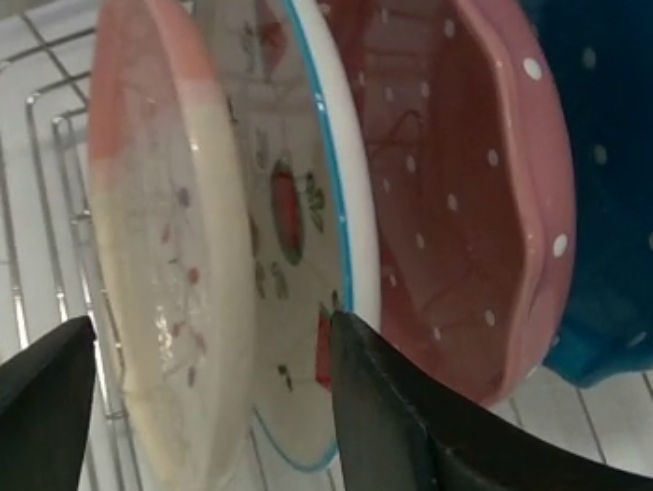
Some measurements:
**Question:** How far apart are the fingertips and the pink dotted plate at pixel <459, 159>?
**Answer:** 13.2 centimetres

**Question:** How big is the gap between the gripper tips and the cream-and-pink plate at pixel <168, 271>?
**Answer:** 11.8 centimetres

